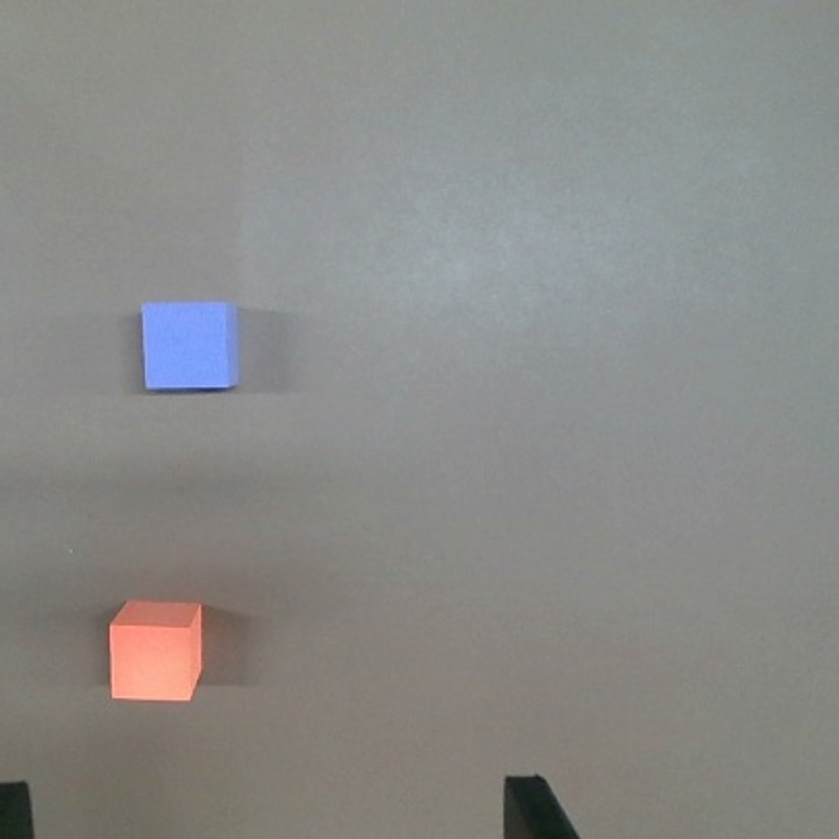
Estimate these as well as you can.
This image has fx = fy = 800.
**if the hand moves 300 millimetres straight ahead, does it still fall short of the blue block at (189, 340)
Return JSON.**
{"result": true}

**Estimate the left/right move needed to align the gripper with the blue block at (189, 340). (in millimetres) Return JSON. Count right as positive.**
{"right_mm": -78}

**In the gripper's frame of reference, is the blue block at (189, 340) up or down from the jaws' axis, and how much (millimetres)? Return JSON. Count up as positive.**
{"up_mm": 125}

